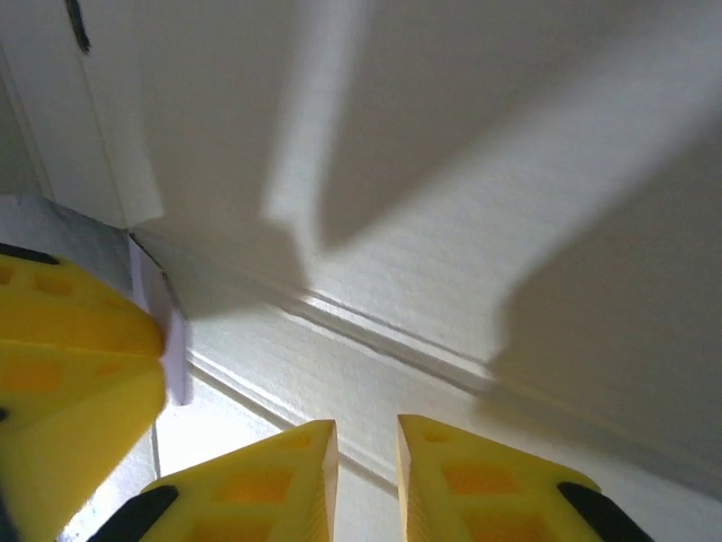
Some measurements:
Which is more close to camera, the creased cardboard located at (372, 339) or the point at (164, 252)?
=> the creased cardboard located at (372, 339)
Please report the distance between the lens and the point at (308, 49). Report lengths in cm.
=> roughly 8.9 cm
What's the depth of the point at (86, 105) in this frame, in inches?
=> roughly 5.4 in
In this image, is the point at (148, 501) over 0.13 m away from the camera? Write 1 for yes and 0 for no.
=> 0
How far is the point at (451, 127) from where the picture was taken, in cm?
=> roughly 7.9 cm
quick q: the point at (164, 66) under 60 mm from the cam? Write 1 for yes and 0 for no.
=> 0
